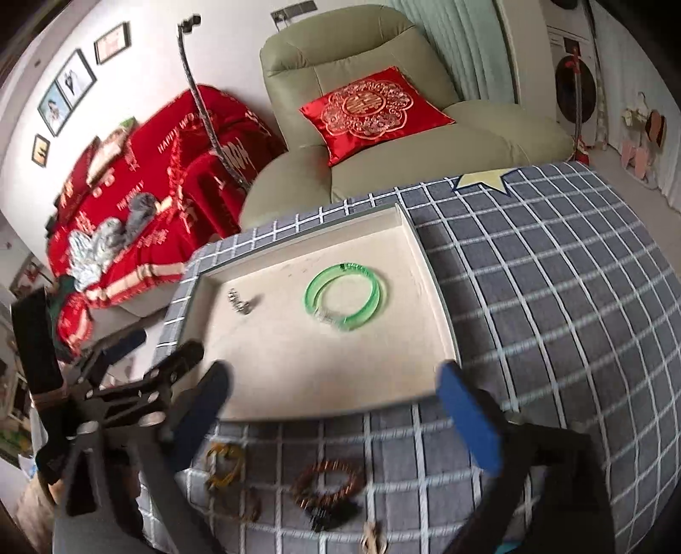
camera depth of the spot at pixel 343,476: 166 mm
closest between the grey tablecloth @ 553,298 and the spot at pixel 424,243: the grey tablecloth @ 553,298
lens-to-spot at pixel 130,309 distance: 1128 mm
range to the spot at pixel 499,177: 298 mm
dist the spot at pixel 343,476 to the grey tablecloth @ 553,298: 240 mm
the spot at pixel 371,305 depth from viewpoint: 242 mm
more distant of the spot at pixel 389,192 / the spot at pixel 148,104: the spot at pixel 148,104
